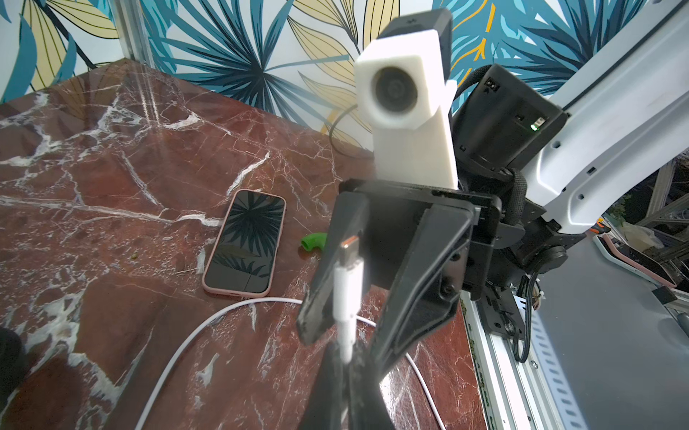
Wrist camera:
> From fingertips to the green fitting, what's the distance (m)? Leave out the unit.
0.244
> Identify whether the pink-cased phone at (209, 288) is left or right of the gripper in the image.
left
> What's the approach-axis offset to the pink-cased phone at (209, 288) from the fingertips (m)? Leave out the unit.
0.137
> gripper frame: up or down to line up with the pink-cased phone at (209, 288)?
down
